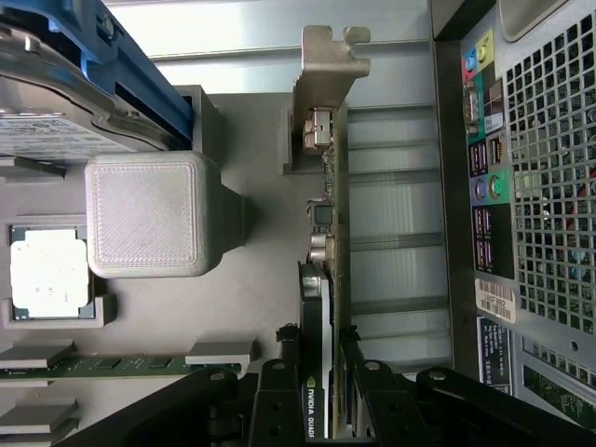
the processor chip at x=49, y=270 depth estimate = 8.0 inches.
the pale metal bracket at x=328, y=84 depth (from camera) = 4.4 inches.
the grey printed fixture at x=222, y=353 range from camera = 7.9 inches.
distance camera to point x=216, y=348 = 8.2 inches.
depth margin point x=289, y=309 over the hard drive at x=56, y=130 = 3.4 inches.
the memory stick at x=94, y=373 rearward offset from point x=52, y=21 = 4.8 inches.
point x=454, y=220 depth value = 8.3 inches.
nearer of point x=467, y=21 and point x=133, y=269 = Point x=133, y=269.
